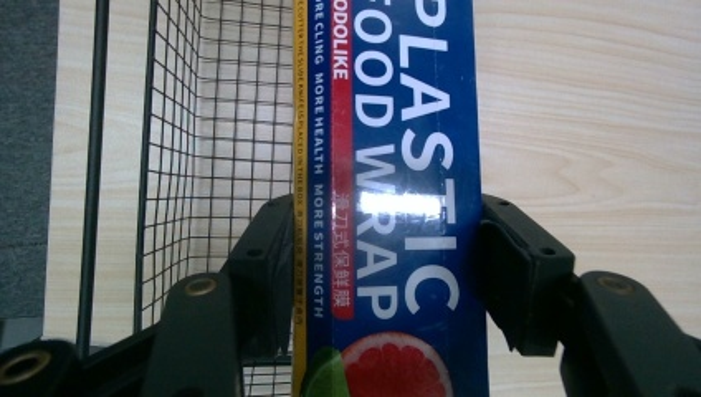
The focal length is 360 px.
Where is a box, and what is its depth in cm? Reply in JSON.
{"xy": [391, 341], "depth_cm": 8.1}
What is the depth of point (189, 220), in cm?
23.6
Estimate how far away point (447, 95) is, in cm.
9.3
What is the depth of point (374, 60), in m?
0.09
